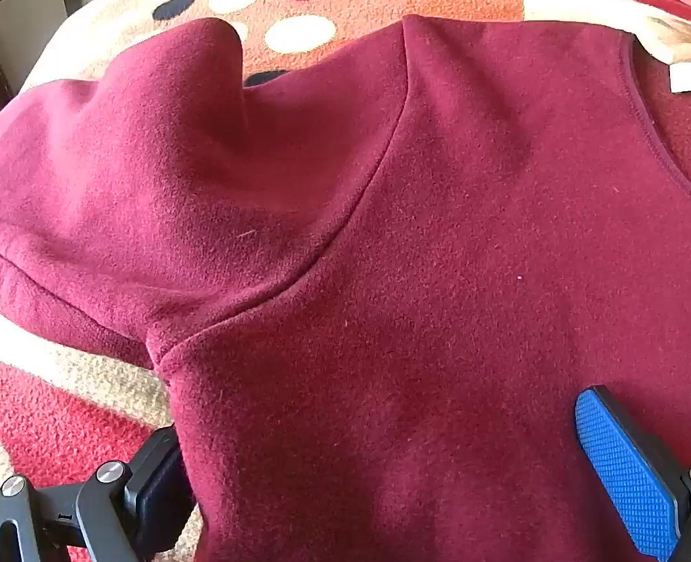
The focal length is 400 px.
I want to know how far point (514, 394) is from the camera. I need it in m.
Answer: 0.093 m.
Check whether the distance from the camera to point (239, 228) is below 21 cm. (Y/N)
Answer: Y
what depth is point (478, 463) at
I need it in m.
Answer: Looks like 0.084 m.
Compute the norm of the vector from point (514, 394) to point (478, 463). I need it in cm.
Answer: 2.1 cm
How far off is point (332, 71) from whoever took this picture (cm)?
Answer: Somewhere near 14.7 cm.
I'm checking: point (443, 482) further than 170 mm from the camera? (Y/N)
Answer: N
